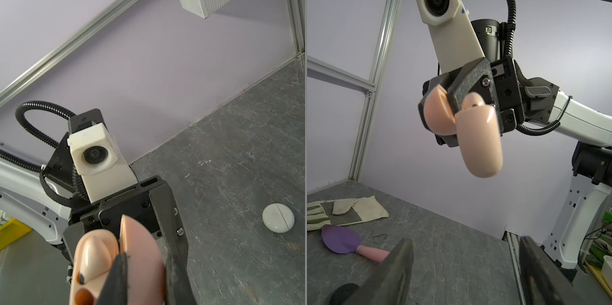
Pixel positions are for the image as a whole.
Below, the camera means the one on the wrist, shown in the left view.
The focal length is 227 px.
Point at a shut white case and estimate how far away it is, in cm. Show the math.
Location: (277, 218)
Edges: (267, 228), (289, 207)
Size in pixels = √((289 − 267)² + (228 − 207)²) = 30 px
True size ≈ 5.1 cm
Depth = focal length × true size / size in pixels = 227 × 5.1 / 30 = 38.6 cm
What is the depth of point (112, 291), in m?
0.068
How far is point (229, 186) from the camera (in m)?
0.514
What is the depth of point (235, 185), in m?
0.509
